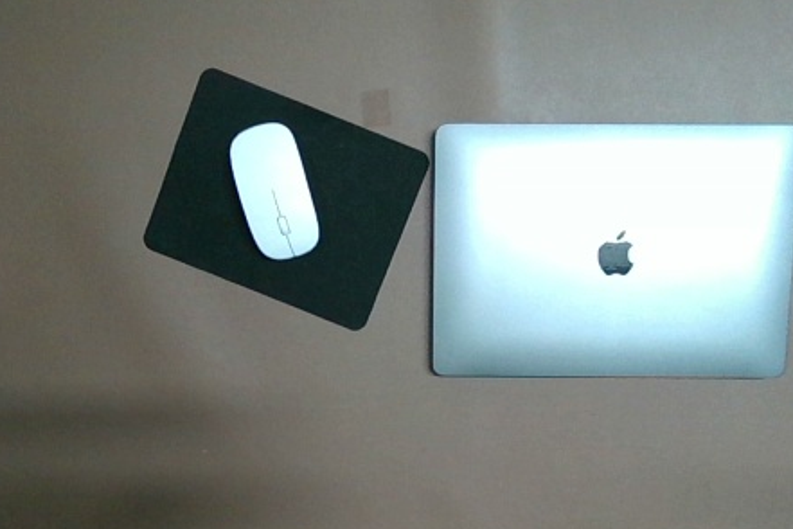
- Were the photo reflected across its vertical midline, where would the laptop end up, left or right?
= left
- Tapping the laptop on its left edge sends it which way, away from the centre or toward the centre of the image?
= away from the centre
